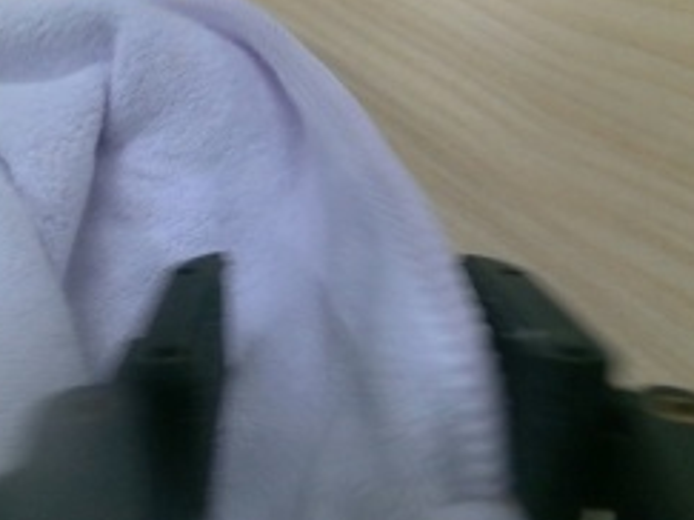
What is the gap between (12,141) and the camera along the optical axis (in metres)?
0.135

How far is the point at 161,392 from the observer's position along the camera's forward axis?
71 millimetres

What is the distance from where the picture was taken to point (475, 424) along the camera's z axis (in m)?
0.085

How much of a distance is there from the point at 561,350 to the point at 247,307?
60 millimetres

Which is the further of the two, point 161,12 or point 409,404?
point 161,12

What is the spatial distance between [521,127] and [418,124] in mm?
24

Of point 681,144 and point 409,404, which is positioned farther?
point 681,144

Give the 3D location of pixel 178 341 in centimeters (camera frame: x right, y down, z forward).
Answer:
(-2.1, 1.0, 7.5)

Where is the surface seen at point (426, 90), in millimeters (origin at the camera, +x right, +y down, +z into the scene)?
(20, -43, 159)

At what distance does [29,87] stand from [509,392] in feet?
0.443

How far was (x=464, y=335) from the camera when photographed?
88 mm

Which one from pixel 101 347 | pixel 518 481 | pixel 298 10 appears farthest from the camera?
pixel 298 10

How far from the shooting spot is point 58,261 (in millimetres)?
127

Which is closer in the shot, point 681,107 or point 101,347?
point 101,347

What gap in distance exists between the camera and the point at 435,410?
87mm

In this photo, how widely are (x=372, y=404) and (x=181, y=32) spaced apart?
9.7cm

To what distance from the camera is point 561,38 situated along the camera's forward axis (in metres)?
0.162

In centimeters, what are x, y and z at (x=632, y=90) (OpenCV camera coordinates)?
(6.7, -4.0, 15.2)

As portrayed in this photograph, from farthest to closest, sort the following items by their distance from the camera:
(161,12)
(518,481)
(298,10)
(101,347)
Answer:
(298,10)
(161,12)
(101,347)
(518,481)

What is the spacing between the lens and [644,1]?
0.544 ft

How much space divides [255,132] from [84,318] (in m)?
0.055

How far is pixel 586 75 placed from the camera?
0.512 ft

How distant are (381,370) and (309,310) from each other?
0.024 m
